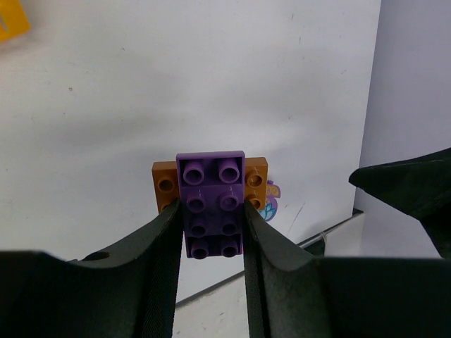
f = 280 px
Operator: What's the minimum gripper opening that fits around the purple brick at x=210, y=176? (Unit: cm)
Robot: It measures about 3.0 centimetres.
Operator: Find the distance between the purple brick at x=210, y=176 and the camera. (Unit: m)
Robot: Maybe 0.134 metres.
